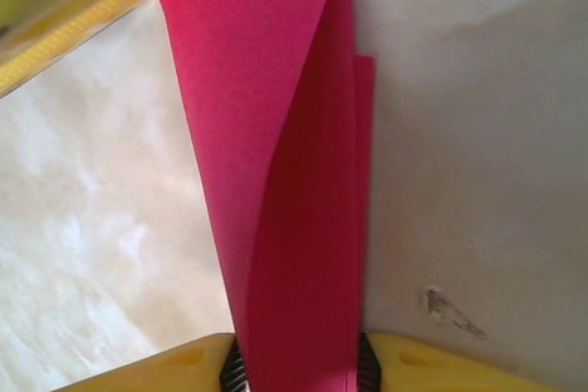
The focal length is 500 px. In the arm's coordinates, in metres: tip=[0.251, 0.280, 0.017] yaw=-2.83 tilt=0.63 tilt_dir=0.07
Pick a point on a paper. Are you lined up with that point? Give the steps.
Paper: pixel (286, 115)
Going straight down, the gripper lands at: (307, 351)
Offset right in the picture ≈ -0.005 m
Offset up in the picture ≈ 0.046 m
Picture right, in the arm's axes = (cos(yaw), sin(yaw)) = (cos(-2.83), sin(-2.83)) = (-0.952, -0.307)
Picture up, in the arm's axes = (-sin(yaw), cos(yaw)) = (0.307, -0.952)
Move = offset right × picture right + offset up × picture up = -0.005 × (-0.952, -0.307) + 0.046 × (0.307, -0.952) = (0.019, -0.042) m
Target = tip + move = (0.251, 0.280) + (0.019, -0.042) = (0.270, 0.238) m
Distance to move = √(0.019² + (-0.042)²) = 0.046 m
Lined up (within 0.02 m)? 0.046 ≥ 0.02, so no
